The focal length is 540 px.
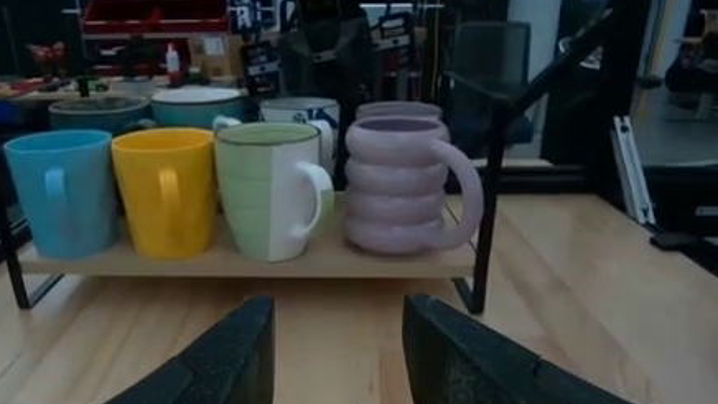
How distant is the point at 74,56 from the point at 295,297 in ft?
11.305

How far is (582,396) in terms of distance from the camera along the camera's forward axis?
6.6cm

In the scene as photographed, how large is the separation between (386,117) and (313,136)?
0.073 metres

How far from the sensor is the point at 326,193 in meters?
0.406

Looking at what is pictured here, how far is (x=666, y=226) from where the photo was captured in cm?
77.5

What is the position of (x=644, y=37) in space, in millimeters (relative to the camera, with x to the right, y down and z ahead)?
(359, -208, 728)

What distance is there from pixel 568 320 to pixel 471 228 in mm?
125

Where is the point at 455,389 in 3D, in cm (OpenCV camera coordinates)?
(1.4, 2.8, 8.1)

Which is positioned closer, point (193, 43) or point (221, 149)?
point (221, 149)

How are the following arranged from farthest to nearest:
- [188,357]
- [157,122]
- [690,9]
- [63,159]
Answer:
[690,9]
[157,122]
[63,159]
[188,357]

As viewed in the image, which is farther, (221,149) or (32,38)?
(32,38)

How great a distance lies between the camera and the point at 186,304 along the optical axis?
1.506 ft

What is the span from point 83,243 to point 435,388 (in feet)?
1.402

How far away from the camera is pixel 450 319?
0.092m

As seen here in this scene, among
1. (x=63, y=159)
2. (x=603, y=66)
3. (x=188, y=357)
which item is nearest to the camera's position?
(x=188, y=357)

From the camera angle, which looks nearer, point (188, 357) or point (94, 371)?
point (188, 357)

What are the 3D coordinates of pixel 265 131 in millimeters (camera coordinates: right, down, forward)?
(-84, -63, 471)

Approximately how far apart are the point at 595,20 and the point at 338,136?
393 millimetres

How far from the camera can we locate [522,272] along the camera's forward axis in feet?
1.775

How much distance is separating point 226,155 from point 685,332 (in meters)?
0.393

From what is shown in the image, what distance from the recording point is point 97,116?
18.90 inches

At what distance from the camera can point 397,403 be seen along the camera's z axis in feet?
1.152

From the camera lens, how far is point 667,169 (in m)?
0.830
